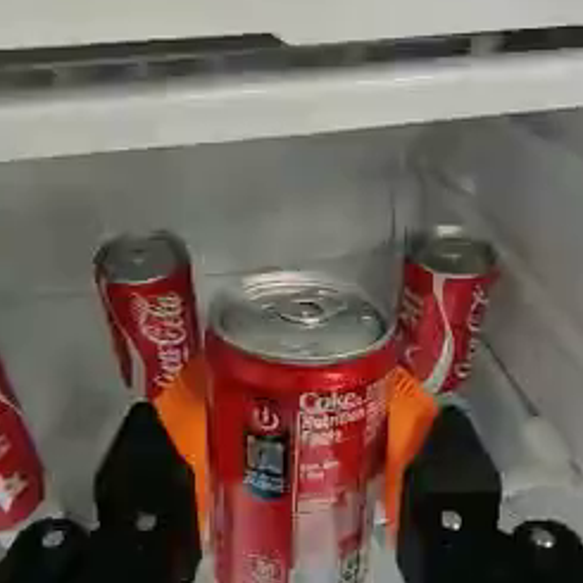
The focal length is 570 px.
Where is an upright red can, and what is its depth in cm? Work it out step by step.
Position in the image: (303, 491)
Edges: (208, 448), (384, 448)
Size in the image = 384 - 208 = 176 px
True size: about 5.0 cm
Depth = focal length * true size / size in the image = 570 * 5.0 / 176 = 16.2 cm
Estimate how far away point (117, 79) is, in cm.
15.5
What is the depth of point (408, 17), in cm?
15.4
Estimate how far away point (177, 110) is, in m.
0.160
